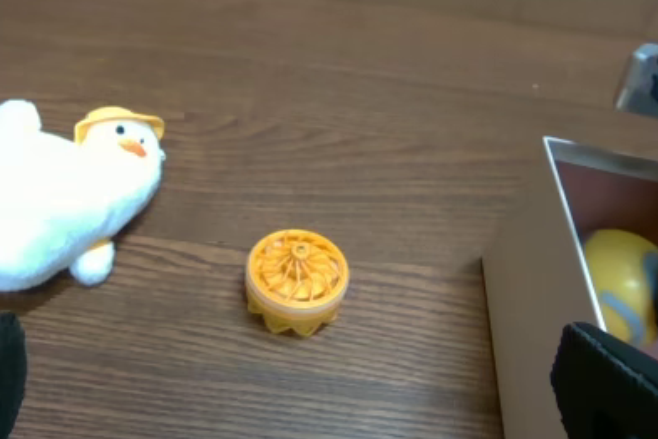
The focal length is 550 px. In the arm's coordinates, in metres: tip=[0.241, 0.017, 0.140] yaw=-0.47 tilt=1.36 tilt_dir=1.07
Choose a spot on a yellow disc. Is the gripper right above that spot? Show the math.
Yellow disc: pixel (297, 263)
Spot straight below the gripper: below the image
Offset right in the image ≈ 0.020 m
Offset up in the image ≈ 0.126 m
Image right, in the arm's axes = (cos(yaw), sin(yaw)) = (cos(-0.47), sin(-0.47)) = (0.892, -0.453)
Image up, in the arm's axes = (-sin(yaw), cos(yaw)) = (0.453, 0.892)
Move = offset right × image right + offset up × image up = 0.020 × (0.892, -0.453) + 0.126 × (0.453, 0.892) = (0.075, 0.103) m
New position = tip + move = (0.241, 0.017) + (0.075, 0.103) = (0.316, 0.120) m
Distance to move = √(0.075² + 0.103²) = 0.127 m
Lined up (within 0.02 m)? 0.127 ≥ 0.02, so no
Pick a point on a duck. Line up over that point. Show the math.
Duck: pixel (17, 198)
Spot straight below the gripper: below the image
Offset right in the image ≈ -0.108 m
Offset up in the image ≈ 0.117 m
Image right, in the arm's axes = (cos(yaw), sin(yaw)) = (cos(-0.47), sin(-0.47)) = (0.892, -0.453)
Image up, in the arm's axes = (-sin(yaw), cos(yaw)) = (0.453, 0.892)
Move = offset right × image right + offset up × image up = -0.108 × (0.892, -0.453) + 0.117 × (0.453, 0.892) = (-0.043, 0.153) m
New position = tip + move = (0.241, 0.017) + (-0.043, 0.153) = (0.198, 0.170) m
Distance to move = √((-0.043)² + 0.153²) = 0.159 m
Lined up before moving (within 0.02 m)? 0.159 ≥ 0.02, so no
